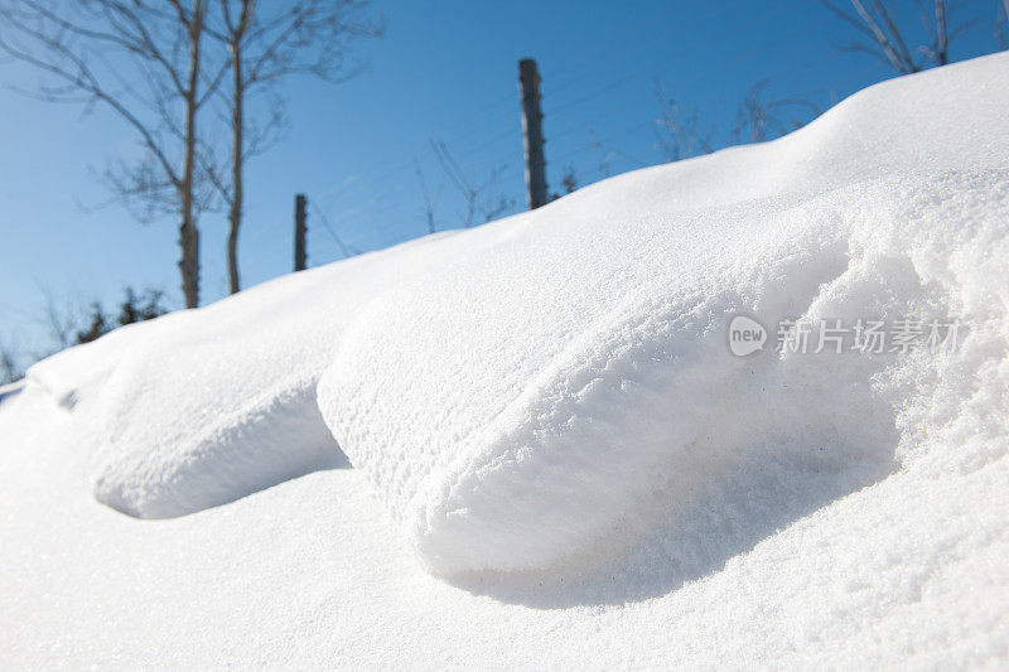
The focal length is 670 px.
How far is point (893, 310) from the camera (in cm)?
124.7
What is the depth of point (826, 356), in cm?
127.5
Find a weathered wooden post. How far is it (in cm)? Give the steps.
Location: (532, 133)
Opposite edges: (527, 58), (537, 207)
Span in pixels = sqrt((537 - 527)^2 + (207 - 58)^2) = 149 px
True span ≈ 103.7 cm
Depth = focal length * true span / span in pixels = 670 * 103.7 / 149 = 466.3 cm
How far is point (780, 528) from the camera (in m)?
1.226
